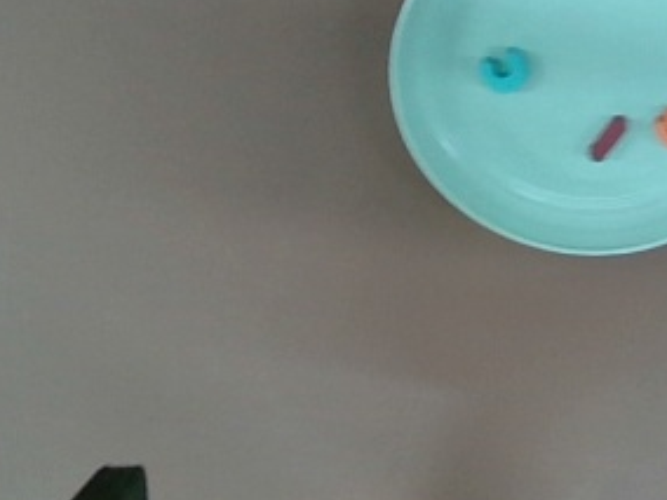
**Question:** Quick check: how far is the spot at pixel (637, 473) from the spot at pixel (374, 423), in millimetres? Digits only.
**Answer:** 182

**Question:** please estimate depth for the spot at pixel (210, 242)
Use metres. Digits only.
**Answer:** 0.594

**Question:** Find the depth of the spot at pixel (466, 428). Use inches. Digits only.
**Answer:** 24.8

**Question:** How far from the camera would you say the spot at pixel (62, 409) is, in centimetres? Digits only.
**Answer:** 72.7

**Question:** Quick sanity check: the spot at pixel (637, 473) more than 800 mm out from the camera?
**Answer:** no

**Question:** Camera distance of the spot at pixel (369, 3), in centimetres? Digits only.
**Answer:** 46.8

